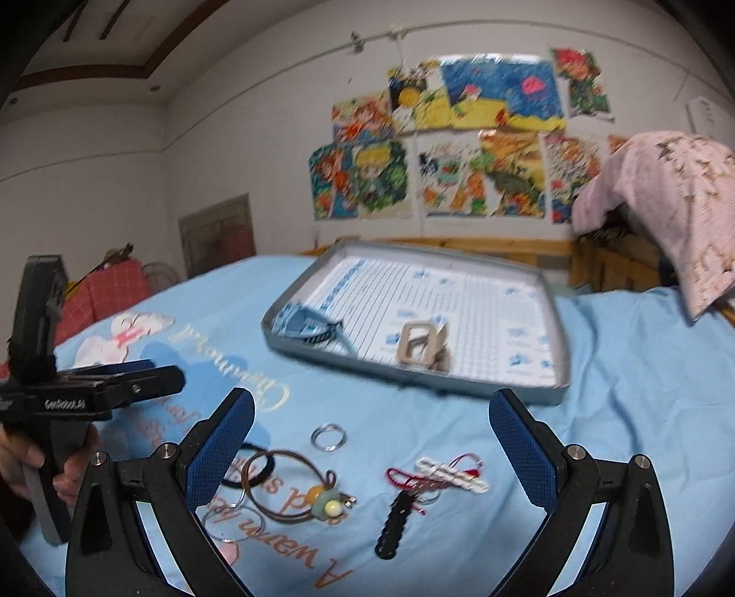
Q1. What is the depth value of point (196, 159)? Reply in plain English.
A1. 157.2 cm.

Q2. Work out how far point (288, 246) is from the camera's viewpoint. Reply in plain English.
A2. Depth: 148.2 cm.

Q3. how far behind point (161, 364), depth-wise, is point (202, 341)? Reply in plain English.
A3. 4.5 cm behind.

Q4. How far would I have to move to get from point (196, 159) to point (147, 297) in a straight line? Reply in plain English.
A4. Just about 108.1 cm.

